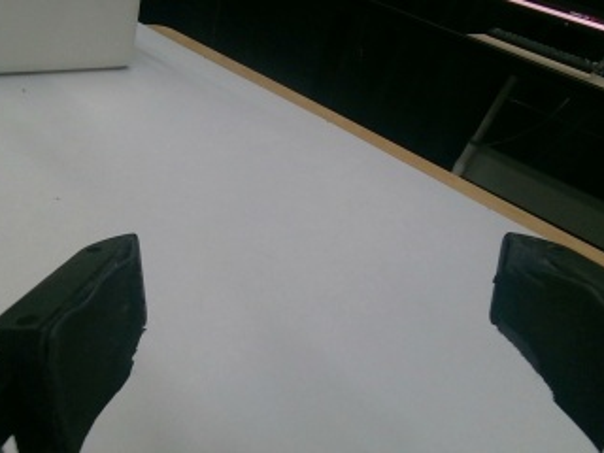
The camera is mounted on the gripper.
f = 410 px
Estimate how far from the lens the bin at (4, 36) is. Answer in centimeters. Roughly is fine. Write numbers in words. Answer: thirty-two centimetres
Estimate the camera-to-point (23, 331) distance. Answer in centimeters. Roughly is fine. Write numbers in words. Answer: six centimetres
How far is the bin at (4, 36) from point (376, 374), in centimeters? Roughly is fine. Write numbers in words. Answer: thirty-eight centimetres
